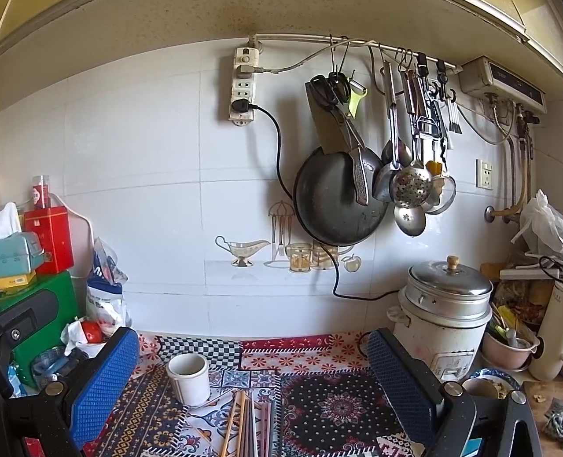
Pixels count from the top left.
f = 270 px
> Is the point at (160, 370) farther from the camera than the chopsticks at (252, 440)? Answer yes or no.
yes
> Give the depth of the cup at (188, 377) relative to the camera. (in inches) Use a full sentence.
The camera sees the cup at (188, 377) at a depth of 17.9 inches.
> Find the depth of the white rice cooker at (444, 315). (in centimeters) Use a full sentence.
From the lens, the white rice cooker at (444, 315) is about 47.4 centimeters away.
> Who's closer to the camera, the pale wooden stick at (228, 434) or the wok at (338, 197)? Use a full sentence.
Between the pale wooden stick at (228, 434) and the wok at (338, 197), the one closer to the camera is the pale wooden stick.
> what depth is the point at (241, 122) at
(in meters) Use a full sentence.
The range from the camera to the point at (241, 122) is 0.609 meters.
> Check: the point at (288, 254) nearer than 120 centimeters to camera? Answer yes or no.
yes
